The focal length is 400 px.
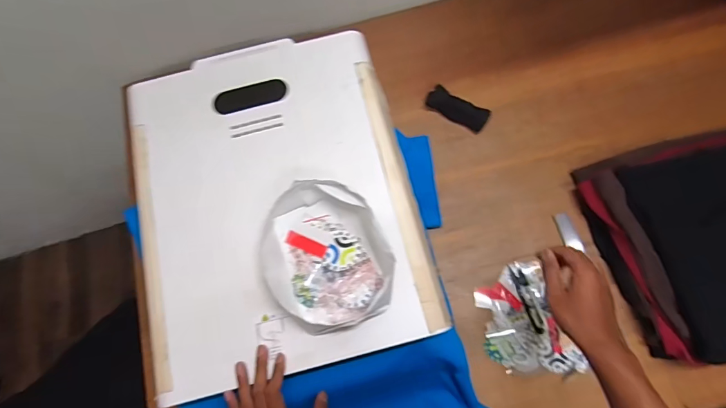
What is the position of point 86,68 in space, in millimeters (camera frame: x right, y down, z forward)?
(-1167, -574, 1691)

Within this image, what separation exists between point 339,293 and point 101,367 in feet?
2.77

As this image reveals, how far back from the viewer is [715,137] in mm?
709

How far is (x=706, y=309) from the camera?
63.6 cm

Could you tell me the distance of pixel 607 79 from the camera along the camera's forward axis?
2.669ft

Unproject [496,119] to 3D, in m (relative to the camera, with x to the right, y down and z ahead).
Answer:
(0.261, -0.166, 0.786)

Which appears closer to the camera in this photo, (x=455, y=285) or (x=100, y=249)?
(x=455, y=285)

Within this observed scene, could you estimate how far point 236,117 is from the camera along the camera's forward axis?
0.64 metres

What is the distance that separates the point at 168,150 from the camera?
62.4 cm

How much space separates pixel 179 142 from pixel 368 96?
0.31 metres

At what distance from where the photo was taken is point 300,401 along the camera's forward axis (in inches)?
23.19

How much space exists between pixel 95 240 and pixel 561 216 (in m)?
1.71

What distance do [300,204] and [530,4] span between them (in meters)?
0.70

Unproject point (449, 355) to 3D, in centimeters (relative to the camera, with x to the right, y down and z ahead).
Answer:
(13.2, 23.0, 60.8)

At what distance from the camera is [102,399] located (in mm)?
1009

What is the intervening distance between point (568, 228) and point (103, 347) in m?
1.13

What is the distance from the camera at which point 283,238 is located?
0.57 metres

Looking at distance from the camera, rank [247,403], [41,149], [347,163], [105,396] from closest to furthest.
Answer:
[247,403] → [347,163] → [105,396] → [41,149]

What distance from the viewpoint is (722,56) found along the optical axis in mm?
814

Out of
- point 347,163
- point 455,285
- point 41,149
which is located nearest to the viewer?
point 347,163

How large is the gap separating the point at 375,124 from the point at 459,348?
1.215 ft

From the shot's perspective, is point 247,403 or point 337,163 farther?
point 337,163

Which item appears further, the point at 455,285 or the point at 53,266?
the point at 53,266
